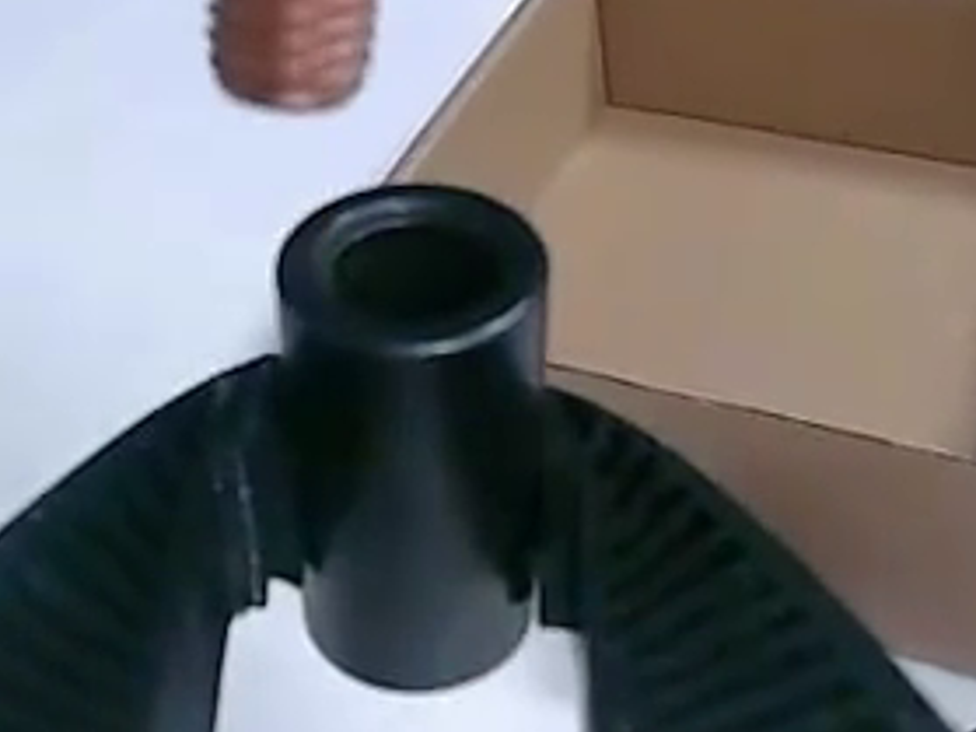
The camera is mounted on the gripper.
**Could you check which is nearer to the camera, the cardboard box or the black sleeve?
Options: the cardboard box | the black sleeve**
the black sleeve

**Quick one: is the black sleeve under 4 cm wide?
Options: Yes | No**
Yes

**What length does the black sleeve have?
Options: 14 cm | 4 cm | 8 cm**
4 cm

